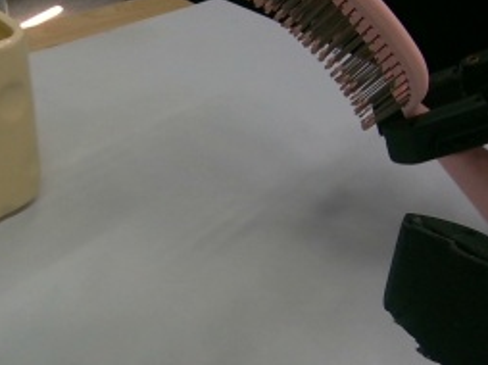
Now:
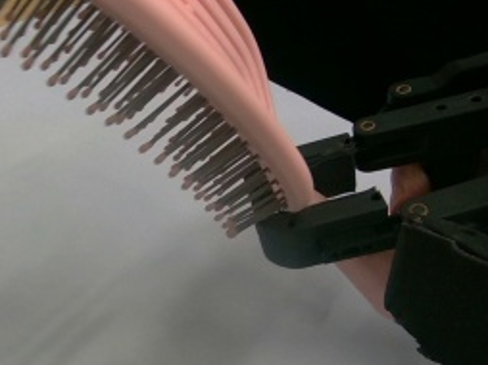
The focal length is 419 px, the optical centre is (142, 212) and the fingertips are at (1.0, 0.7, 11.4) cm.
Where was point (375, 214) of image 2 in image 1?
[478, 110]
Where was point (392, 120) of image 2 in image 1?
out of view
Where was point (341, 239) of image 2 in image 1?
[449, 131]
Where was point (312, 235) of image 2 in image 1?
[428, 131]
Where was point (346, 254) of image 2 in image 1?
[455, 143]
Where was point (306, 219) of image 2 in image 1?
[423, 119]
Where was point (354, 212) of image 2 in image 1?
[462, 109]
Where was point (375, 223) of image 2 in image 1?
[478, 117]
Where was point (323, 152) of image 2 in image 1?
[438, 79]
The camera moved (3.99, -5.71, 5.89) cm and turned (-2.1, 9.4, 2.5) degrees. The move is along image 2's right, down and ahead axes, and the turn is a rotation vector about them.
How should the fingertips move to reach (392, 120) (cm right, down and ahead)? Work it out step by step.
In image 1: out of view, so can't triangulate
Depth: about 15.1 cm
Right of the camera = (x - centre x) * depth / focal length = (392 - 142) * 15.1 / 419 = 9.0 cm
Down from the camera = (y - centre y) * depth / focal length = (120 - 212) * 15.1 / 419 = -3.3 cm
From the fingertips = (right, down, depth) - fingertips = (9.0, -3.3, 15.1) - (1.0, 0.7, 11.4) = (8.0, -4.0, 3.7) cm
Between the fingers? no
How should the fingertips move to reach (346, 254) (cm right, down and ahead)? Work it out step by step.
In image 1: (455, 143)
Lens distortion: small
Without the rotation = (455, 143) rotated by (2.1, -9.4, -2.5) degrees = (357, 124)
Disparity in y = 124 - 254 = -130 px
Pixels from centre = 124 - 212 = -88 px
Depth = (focal length * move down - pixels from centre * move ahead) / disparity = (419 * (-5.71) - (-88) * 5.89) / (-130) = (-2392.49 - (-518.32)) / (-130) = -1874.17 / (-130) = 14.4 cm
Right of the camera = (x - centre x) * depth / focal length = (346 - 142) * 14.4 / 419 = 7.0 cm
Down from the camera = (y - centre y) * depth / focal length = (254 - 212) * 14.4 / 419 = 1.4 cm
From the fingertips = (right, down, depth) - fingertips = (7.0, 1.4, 14.4) - (1.0, 0.7, 11.4) = (6.0, 0.7, 3.0) cm
Between the fingers? no
